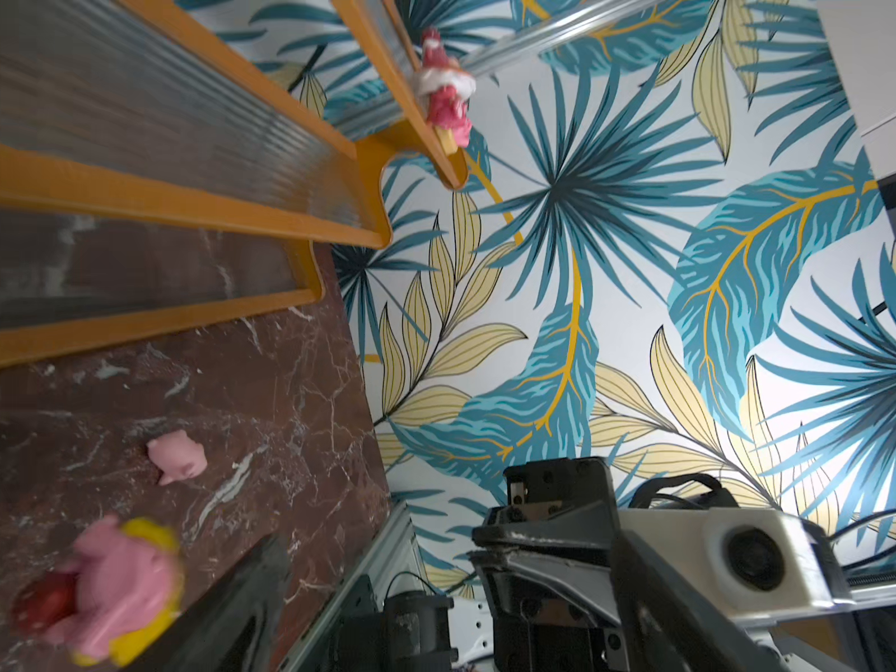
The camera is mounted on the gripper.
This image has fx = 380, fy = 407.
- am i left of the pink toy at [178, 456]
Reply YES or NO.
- NO
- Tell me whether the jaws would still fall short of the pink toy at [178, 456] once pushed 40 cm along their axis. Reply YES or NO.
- NO
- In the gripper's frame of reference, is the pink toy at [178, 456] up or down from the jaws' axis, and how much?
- 14.3 cm down
